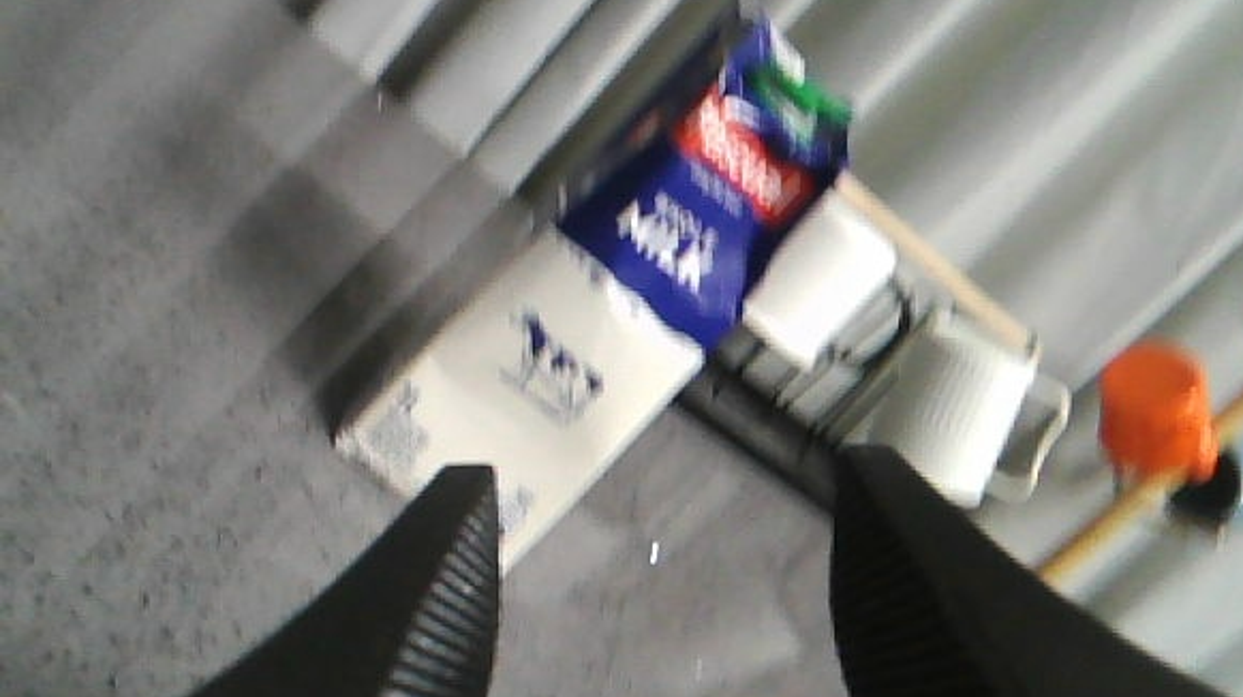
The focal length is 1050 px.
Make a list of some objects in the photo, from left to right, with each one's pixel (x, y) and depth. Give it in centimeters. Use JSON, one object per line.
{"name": "white mug", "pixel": [957, 394], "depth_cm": 66.8}
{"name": "wooden stick", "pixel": [965, 293], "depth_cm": 74.4}
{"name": "orange plastic object", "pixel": [1156, 415], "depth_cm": 75.7}

